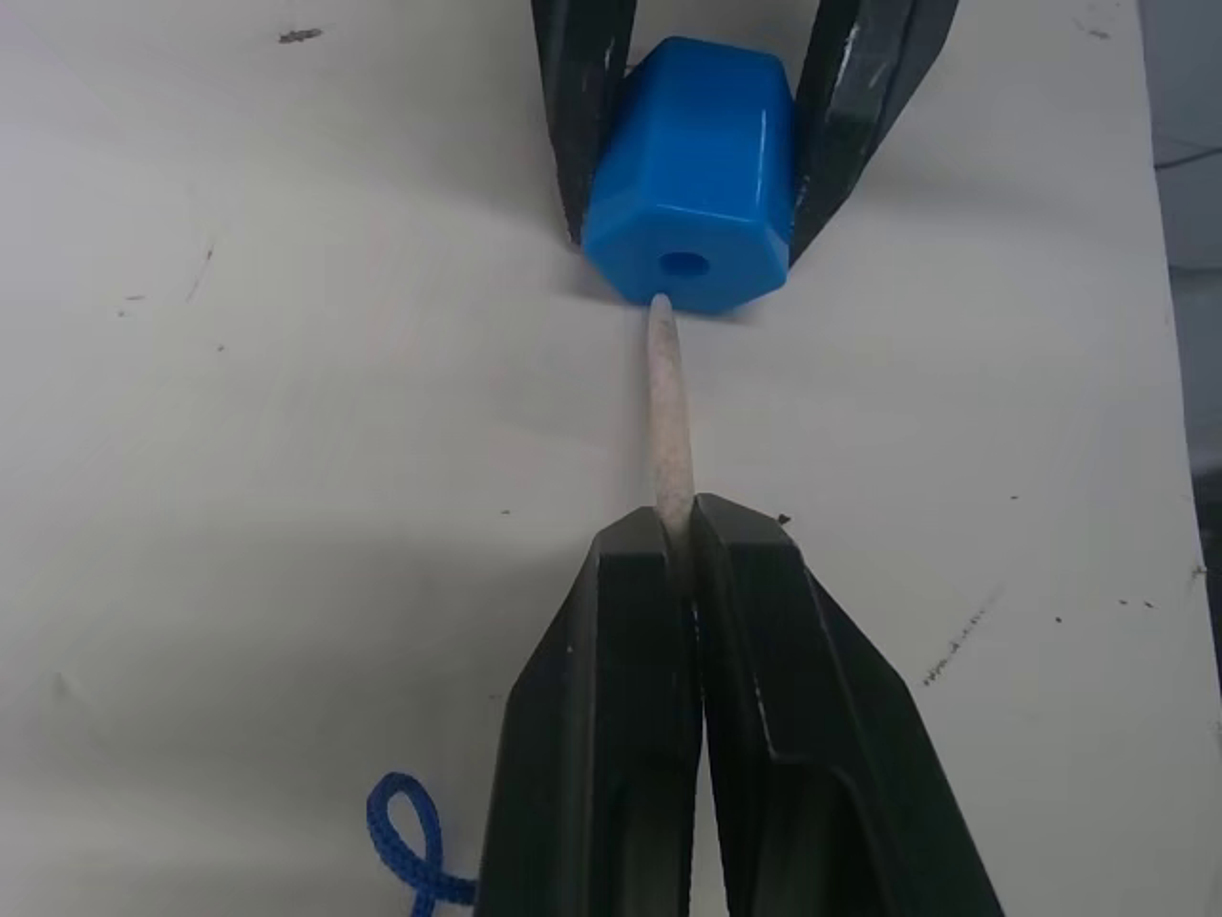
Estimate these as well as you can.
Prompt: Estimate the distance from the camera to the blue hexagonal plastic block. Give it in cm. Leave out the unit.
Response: 10.1

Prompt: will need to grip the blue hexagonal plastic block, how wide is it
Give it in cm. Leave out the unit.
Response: 2.8

